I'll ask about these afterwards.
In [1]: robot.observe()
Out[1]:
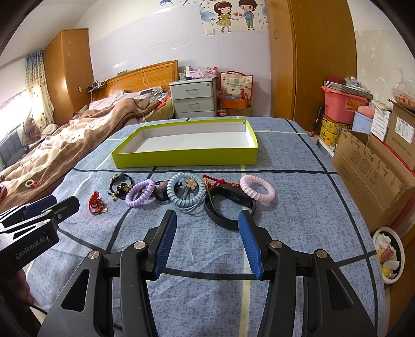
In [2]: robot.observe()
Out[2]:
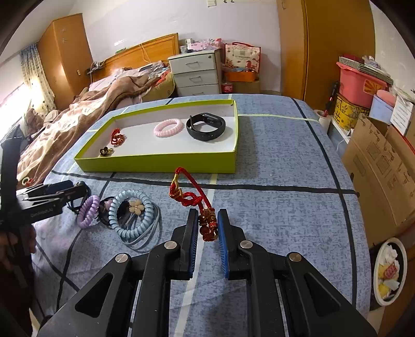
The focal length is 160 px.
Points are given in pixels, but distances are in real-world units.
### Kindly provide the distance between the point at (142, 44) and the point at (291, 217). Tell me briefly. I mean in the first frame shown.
Around 90.3 inches.

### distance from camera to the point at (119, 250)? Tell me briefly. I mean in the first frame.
Roughly 5.8 inches.

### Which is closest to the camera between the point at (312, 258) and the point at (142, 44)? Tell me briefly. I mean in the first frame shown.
Pretty sure it's the point at (312, 258).

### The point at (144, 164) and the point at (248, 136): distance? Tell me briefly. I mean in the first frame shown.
It's about 8.7 inches.

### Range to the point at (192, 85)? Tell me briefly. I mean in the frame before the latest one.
About 48.9 inches.

